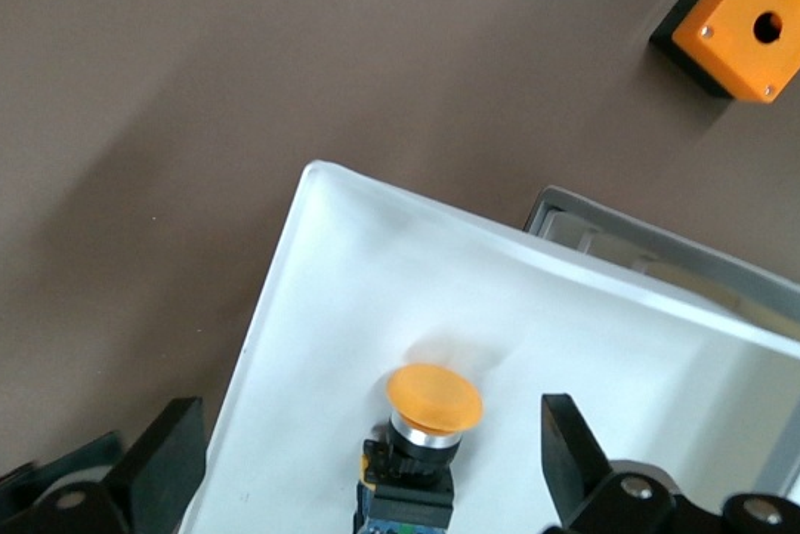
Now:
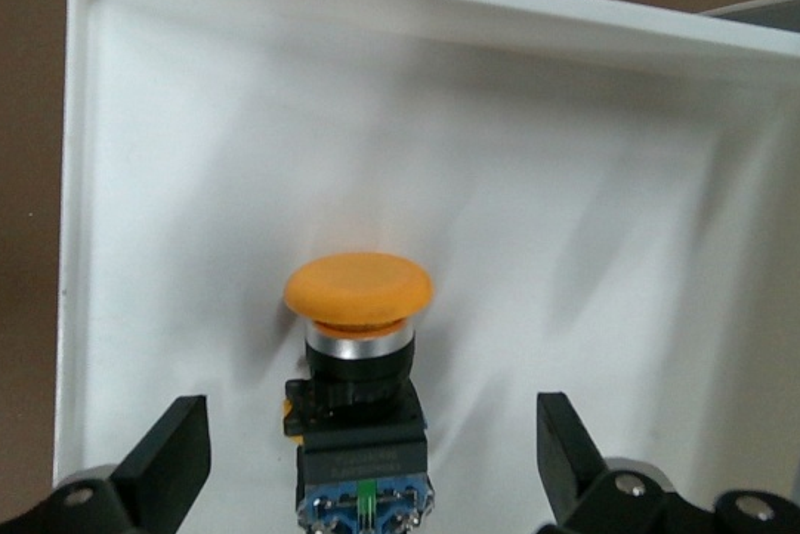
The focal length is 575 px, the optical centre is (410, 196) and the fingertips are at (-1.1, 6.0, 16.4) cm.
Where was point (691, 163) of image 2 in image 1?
[680, 354]
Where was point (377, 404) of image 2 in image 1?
[427, 477]
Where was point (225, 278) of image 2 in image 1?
[347, 357]
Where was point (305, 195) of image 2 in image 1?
[410, 318]
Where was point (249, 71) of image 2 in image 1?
[395, 237]
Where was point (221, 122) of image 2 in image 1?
[368, 259]
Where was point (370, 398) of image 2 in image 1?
[425, 472]
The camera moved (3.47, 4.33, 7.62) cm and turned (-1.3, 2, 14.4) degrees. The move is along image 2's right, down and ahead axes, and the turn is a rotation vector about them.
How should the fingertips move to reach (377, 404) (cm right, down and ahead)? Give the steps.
Match in image 1: (427, 477)
Lens distortion: small
Without the rotation = (427, 477) rotated by (1.3, -2, -14.4) degrees = (474, 450)
Parallax in x = 474 − 377 = 97 px
Pixels from centre = 474 − 410 = 64 px
Depth = (focal length × move right − pixels from centre × move ahead) ÷ parallax = (575 × 3.47 − 64 × 7.62) ÷ 97 = (1995.25 − 487.68) ÷ 97 = 1507.57 ÷ 97 = 15.5 cm
Right of the camera = (x − centre x) × depth ÷ focal length = (377 − 410) × 15.5 ÷ 575 = -0.9 cm
Down from the camera = (y − centre y) × depth ÷ focal length = (404 − 196) × 15.5 ÷ 575 = 5.6 cm
From the fingertips = (right, down, depth) − fingertips = (-0.9, 5.6, 15.5) − (-1.1, 6.0, 16.4) = (0.2, -0.4, -0.9) cm
Would the fingertips close on that exact spot? yes
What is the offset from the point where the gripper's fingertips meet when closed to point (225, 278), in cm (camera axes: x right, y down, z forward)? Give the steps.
Match in image 1: (347, 357)
Lens distortion: small
Without the rotation = (347, 357) rotated by (1.3, -2, -14.4) degrees = (368, 357)
Parallax in x = 368 − 225 = 143 px
Pixels from centre = 368 − 410 = -42 px
Depth = (focal length × move right − pixels from centre × move ahead) ÷ parallax = (575 × 3.47 − (-42) × 7.62) ÷ 143 = (1995.25 − (-320.04)) ÷ 143 = 2315.29 ÷ 143 = 16.2 cm
Right of the camera = (x − centre x) × depth ÷ focal length = (225 − 410) × 16.2 ÷ 575 = -5.2 cm
Down from the camera = (y − centre y) × depth ÷ focal length = (278 − 196) × 16.2 ÷ 575 = 2.3 cm
From the fingertips = (right, down, depth) − fingertips = (-5.2, 2.3, 16.2) − (-1.1, 6.0, 16.4) = (-4.1, -3.7, -0.2) cm
Would the fingertips close on that exact spot? no
